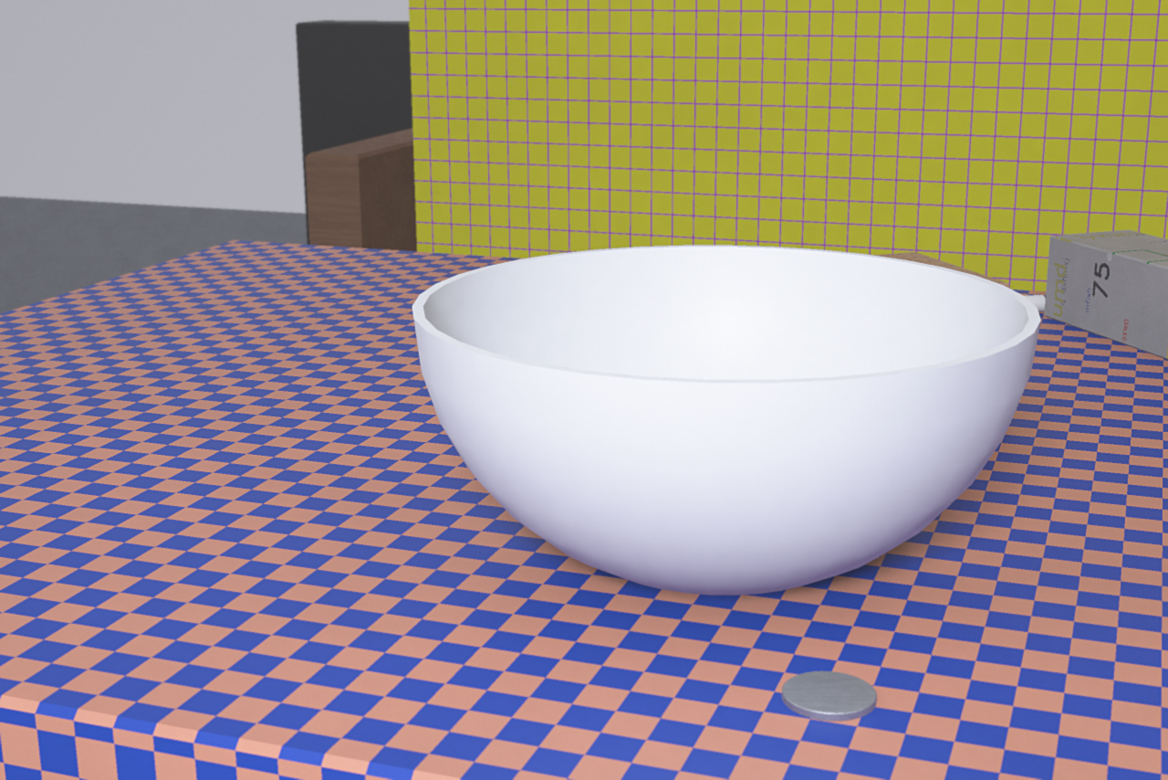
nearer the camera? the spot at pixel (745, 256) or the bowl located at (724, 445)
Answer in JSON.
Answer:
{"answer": "bowl located at (724, 445)"}
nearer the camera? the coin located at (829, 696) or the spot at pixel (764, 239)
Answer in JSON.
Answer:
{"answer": "coin located at (829, 696)"}
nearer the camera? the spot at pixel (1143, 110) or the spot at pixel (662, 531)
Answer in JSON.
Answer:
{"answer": "spot at pixel (662, 531)"}
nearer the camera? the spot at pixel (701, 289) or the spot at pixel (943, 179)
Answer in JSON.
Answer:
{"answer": "spot at pixel (701, 289)"}
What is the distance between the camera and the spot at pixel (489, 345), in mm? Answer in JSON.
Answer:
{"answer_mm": 480}
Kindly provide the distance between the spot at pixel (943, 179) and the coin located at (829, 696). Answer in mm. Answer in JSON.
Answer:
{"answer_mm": 755}
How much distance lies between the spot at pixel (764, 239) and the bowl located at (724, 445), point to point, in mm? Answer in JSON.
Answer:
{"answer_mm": 767}
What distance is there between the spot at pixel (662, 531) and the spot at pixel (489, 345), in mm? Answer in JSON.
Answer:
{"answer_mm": 122}
